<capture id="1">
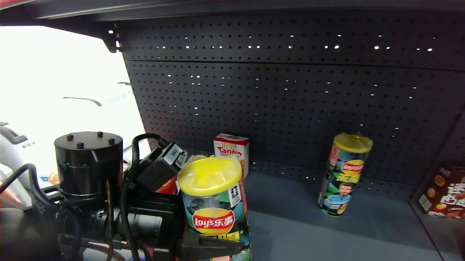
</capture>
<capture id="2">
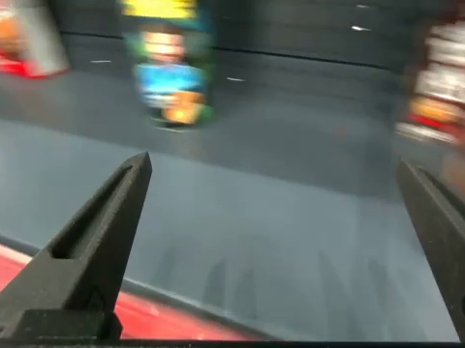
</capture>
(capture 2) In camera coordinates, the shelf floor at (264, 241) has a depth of 9.8 inches.
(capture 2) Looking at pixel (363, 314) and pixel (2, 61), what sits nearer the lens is pixel (363, 314).
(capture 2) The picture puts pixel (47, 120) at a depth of 14.5 inches.
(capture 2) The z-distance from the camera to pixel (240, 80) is 16.5 inches.
